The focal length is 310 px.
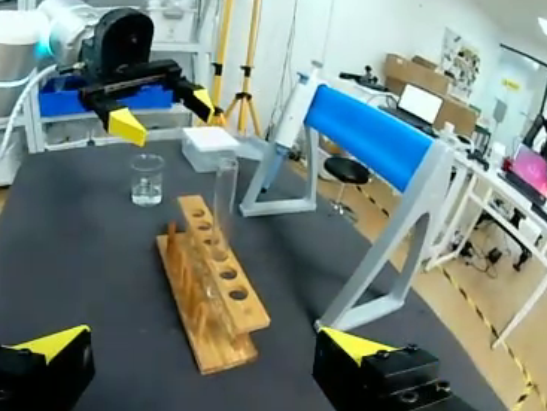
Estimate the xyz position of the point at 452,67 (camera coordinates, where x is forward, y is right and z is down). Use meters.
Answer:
(3.637, 2.635, -1.921)

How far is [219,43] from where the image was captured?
5.667 ft

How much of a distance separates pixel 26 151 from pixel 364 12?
10.861 feet

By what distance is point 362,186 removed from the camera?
2759mm

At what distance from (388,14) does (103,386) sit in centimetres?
373.7

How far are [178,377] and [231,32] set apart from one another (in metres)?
2.523

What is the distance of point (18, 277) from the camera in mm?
339

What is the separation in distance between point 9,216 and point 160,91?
1508 millimetres

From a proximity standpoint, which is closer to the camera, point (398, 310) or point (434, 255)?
point (398, 310)

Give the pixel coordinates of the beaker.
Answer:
(148, 182)

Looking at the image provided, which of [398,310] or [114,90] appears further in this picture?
[398,310]

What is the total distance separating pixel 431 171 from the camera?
11.80 inches

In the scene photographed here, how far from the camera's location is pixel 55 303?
13.00 inches

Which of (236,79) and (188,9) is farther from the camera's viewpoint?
(236,79)

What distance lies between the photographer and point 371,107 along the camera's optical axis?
382mm

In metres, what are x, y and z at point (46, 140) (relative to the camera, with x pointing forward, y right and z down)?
(1.690, -1.495, -0.471)

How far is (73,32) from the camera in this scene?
0.994ft

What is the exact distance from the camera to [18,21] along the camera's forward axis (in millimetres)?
256
